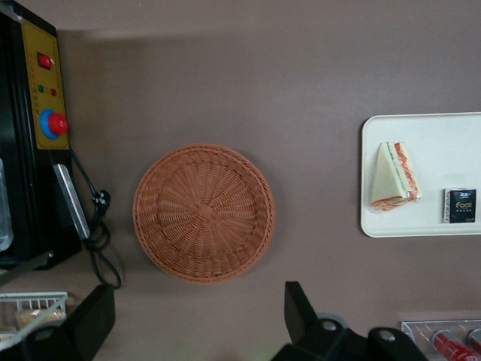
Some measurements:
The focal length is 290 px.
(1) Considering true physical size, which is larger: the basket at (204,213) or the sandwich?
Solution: the basket
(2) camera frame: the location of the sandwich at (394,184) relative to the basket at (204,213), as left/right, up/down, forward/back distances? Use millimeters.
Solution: 396mm to the right, 65mm up, 51mm back
